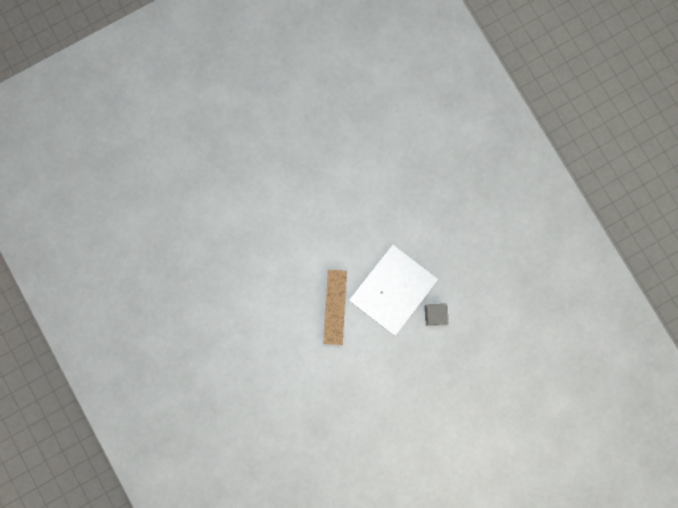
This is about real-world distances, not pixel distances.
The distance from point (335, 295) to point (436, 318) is 145 millimetres.
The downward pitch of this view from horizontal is 83°.
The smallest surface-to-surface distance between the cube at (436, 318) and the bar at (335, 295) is 114 millimetres.
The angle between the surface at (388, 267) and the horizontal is 0°.
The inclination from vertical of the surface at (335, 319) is 90°.
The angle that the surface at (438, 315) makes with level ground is 0°.
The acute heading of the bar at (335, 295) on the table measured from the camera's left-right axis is 87°.
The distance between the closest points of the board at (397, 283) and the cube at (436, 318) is 7 millimetres.
